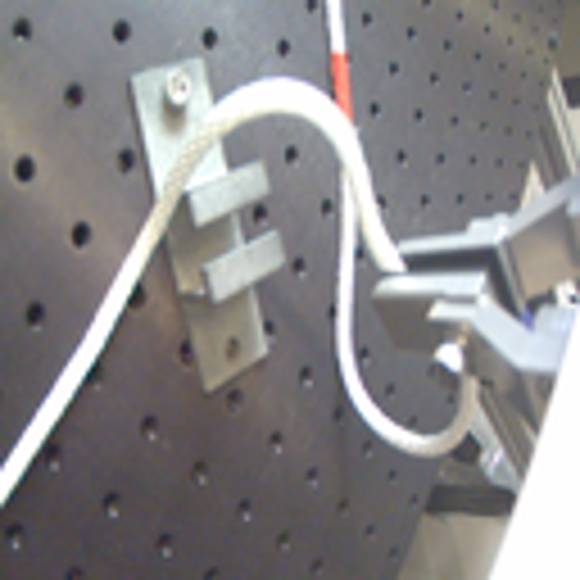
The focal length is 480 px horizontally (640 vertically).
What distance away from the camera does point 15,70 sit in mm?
127

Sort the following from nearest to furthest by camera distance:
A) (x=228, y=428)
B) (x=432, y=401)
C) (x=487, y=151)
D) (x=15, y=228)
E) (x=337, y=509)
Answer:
(x=15, y=228) < (x=228, y=428) < (x=337, y=509) < (x=432, y=401) < (x=487, y=151)

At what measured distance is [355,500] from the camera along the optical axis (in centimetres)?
21.7

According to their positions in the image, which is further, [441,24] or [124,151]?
[441,24]

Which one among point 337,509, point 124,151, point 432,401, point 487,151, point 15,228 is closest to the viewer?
point 15,228

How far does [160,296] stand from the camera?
159mm

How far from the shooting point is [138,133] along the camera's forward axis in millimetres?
152

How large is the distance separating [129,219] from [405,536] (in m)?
0.188

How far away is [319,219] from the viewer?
0.201 metres

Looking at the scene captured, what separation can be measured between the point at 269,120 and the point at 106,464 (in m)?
0.115

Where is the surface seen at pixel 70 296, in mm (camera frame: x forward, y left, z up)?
(140, 71, -1)

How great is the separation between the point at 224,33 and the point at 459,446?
351mm

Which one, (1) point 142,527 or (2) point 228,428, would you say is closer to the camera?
(1) point 142,527

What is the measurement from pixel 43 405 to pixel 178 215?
6.5cm

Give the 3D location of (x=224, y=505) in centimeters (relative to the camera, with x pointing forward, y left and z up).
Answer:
(17.5, 2.7, -6.1)

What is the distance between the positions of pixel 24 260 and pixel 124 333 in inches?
1.49

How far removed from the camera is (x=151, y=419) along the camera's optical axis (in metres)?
0.169

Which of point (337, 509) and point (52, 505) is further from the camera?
point (337, 509)

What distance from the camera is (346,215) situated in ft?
0.676

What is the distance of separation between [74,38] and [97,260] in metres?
0.056

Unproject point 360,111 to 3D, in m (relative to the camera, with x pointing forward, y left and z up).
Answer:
(0.214, -0.031, 0.064)

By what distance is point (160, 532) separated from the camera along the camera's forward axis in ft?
0.525

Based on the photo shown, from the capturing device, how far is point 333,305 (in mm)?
216
